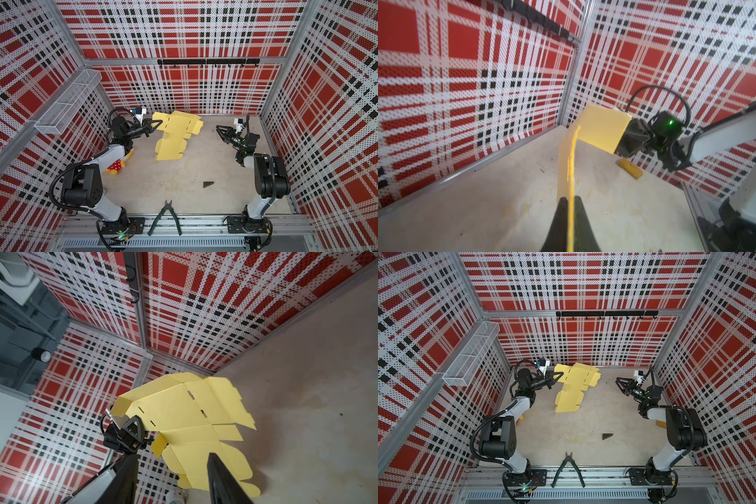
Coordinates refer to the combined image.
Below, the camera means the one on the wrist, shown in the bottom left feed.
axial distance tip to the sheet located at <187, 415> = 16 cm
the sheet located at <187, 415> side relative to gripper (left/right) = right
